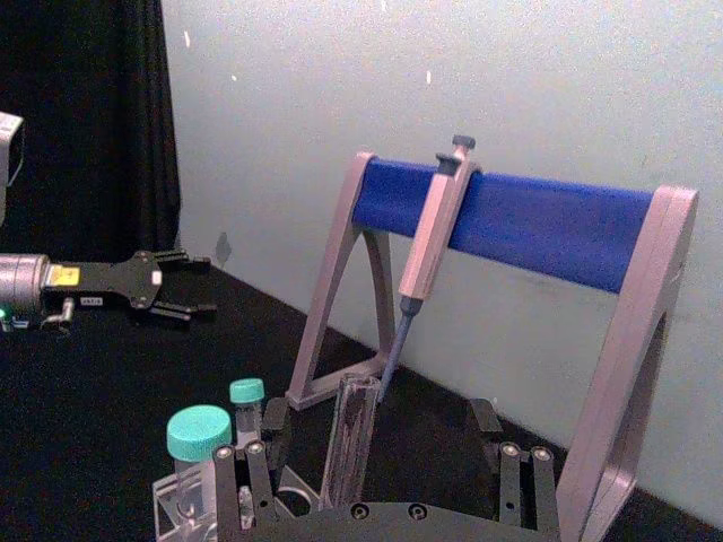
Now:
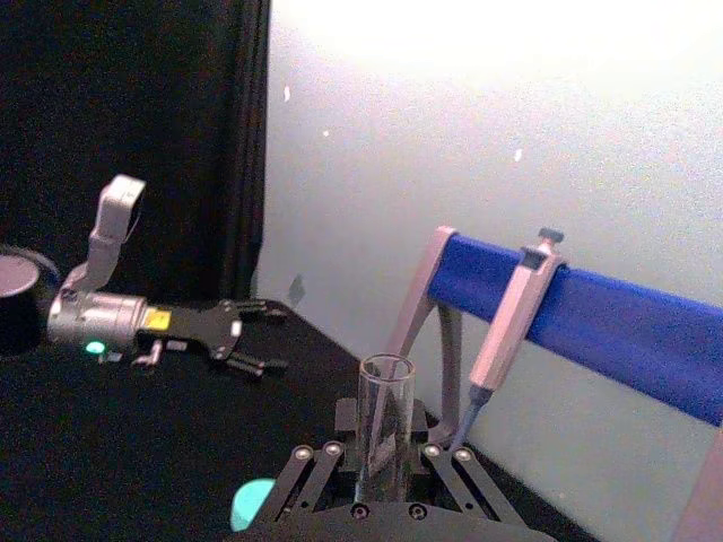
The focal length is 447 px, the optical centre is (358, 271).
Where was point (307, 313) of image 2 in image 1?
[235, 270]
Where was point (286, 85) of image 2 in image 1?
[184, 28]
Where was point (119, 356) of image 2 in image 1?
[26, 322]
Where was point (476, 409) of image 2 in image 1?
[408, 321]
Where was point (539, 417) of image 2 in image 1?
[470, 330]
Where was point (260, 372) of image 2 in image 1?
[188, 317]
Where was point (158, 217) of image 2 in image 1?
[56, 185]
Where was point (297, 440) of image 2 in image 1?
hidden
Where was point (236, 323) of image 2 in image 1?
[156, 273]
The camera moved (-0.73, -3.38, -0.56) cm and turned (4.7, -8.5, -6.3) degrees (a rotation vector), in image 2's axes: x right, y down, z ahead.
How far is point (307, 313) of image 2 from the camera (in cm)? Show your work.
Same point in image 1: (235, 270)
Lens distortion: small
With the camera's turn undone = (235, 270) rotated by (-4.7, 8.5, 6.3) degrees = (303, 297)
Shift in y = 297 - 313 = -16 px
Pixels from centre = 297 - 271 = 26 px
Depth = (focal length · move down - pixels from centre · move ahead) / shift = (447 · (-3.38) - 26 · (-0.56)) / (-16) = (-1510.86 - (-14.56)) / (-16) = -1496.3 / (-16) = 93.5 cm
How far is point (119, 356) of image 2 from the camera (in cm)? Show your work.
Same point in image 1: (26, 322)
Lens distortion: small
With the camera's turn undone = (26, 322) rotated by (-4.7, 8.5, 6.3) degrees = (112, 323)
Shift in y = 323 - 356 = -33 px
Pixels from centre = 323 - 271 = 52 px
Depth = (focal length · move down - pixels from centre · move ahead) / shift = (447 · (-3.38) - 52 · (-0.56)) / (-33) = (-1510.86 - (-29.12)) / (-33) = -1481.74 / (-33) = 44.9 cm
